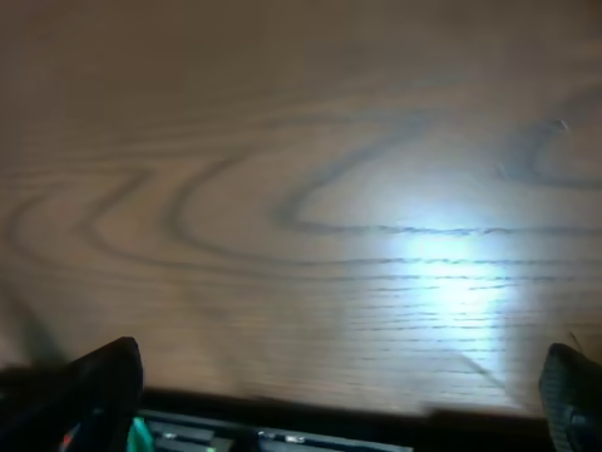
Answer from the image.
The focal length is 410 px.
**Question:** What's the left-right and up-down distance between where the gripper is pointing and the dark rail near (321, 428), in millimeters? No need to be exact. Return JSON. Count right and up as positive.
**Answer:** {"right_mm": -16, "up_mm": -194}

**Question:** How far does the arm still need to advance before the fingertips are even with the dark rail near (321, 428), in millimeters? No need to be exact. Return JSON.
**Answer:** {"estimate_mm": 141}

